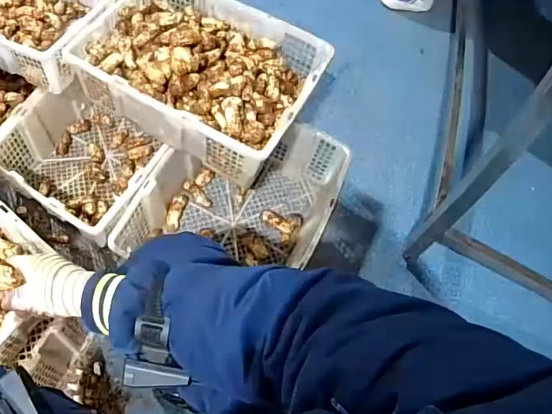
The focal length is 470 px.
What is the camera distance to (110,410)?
874mm

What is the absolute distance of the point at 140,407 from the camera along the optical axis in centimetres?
90.2

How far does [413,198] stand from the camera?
1245 mm

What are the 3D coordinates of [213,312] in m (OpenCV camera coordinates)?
(-0.054, 0.094, 0.413)

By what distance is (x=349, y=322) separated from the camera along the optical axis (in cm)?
34.2

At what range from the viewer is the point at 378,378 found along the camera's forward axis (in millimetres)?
270

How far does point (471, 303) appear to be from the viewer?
1.138 metres

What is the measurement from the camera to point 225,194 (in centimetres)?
114.7

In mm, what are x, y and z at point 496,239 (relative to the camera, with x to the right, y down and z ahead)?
(618, 94, 1203)

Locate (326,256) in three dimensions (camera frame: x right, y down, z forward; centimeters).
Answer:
(12.7, 12.0, 115.0)

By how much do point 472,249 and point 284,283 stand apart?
817 mm

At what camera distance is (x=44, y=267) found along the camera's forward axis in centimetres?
48.2

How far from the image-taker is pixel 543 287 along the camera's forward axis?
120.0 centimetres
